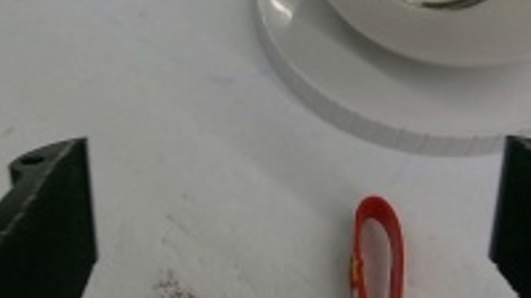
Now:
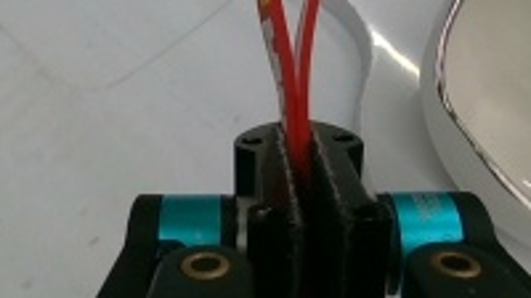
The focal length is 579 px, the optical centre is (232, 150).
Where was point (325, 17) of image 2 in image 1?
out of view
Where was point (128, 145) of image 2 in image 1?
[38, 46]
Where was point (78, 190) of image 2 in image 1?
out of view
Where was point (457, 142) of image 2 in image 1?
out of view
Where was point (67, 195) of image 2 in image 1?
out of view
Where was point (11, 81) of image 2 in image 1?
out of view
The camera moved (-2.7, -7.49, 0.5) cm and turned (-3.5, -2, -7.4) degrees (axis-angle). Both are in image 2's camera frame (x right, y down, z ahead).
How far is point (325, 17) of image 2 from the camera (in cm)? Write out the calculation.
Match in image 1: out of view, so can't triangulate
Depth ≈ 30.8 cm
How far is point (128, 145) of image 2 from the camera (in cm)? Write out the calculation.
Match in image 1: (38, 46)
Lens distortion: small
Corrected for the turn = (38, 46) rotated by (3.5, 2, 7.4) degrees = (75, -13)
Parallax in y = -13 − 145 = -158 px
Pixels from centre = -13 − 150 = -163 px
Depth = (focal length × move down − pixels from centre × move ahead) / parallax = (579 × (-7.49) − (-163) × 0.5) / (-158) = (-4336.71 − (-81.5)) / (-158) = -4255.21 / (-158) = 26.9 cm
